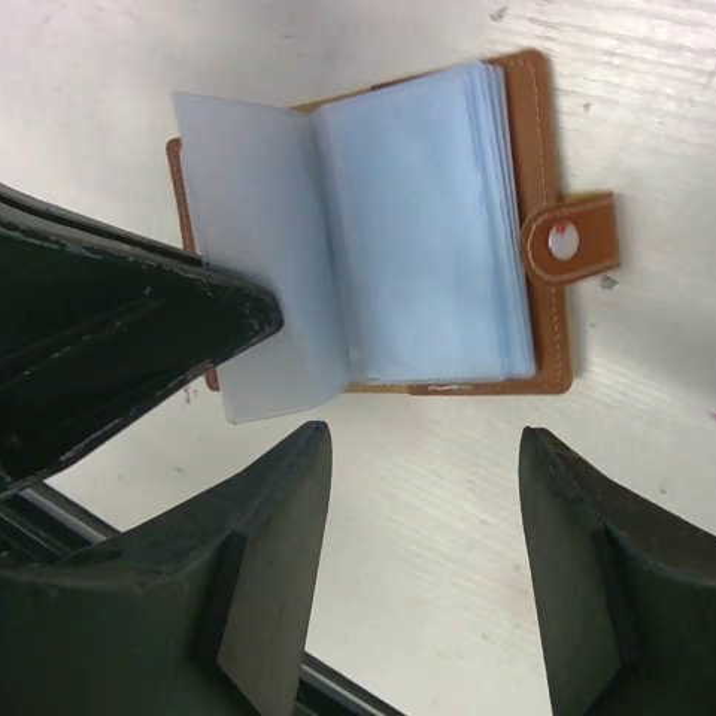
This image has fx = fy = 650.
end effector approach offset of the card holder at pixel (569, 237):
66 mm.
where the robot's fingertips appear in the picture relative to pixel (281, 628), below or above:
Above.
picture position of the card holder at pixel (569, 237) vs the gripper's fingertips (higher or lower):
Higher.
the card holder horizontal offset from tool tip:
42 mm to the right.
